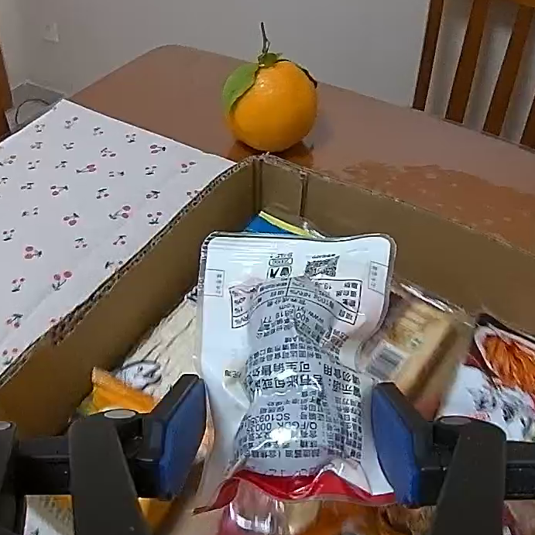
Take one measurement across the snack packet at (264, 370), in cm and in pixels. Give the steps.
Physical span ≈ 4.0 cm
Edge pixels: (200, 370), (358, 370)
Span in the image = 358 - 200 = 158 px
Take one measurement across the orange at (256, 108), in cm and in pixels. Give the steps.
Physical span ≈ 8.0 cm
Edge pixels: (232, 132), (300, 66)
Span in the image = √((300 - 232)² + (132 - 66)²) = 95 px
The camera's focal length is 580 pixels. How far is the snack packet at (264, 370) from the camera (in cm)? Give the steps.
Distance = focal length × physical span / span in the image = 580 × 4.0 / 158 = 14.7 cm
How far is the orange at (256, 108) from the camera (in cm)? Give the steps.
Distance = focal length × physical span / span in the image = 580 × 8.0 / 95 = 48.8 cm
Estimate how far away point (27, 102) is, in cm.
198.3
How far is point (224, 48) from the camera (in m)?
1.442
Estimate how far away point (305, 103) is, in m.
0.474
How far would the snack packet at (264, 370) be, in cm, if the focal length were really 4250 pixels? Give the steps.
Distance = focal length × physical span / span in the image = 4250 × 4.0 / 158 = 107.6 cm
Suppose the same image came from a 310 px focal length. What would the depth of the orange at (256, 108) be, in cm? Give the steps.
Distance = focal length × physical span / span in the image = 310 × 8.0 / 95 = 26.1 cm
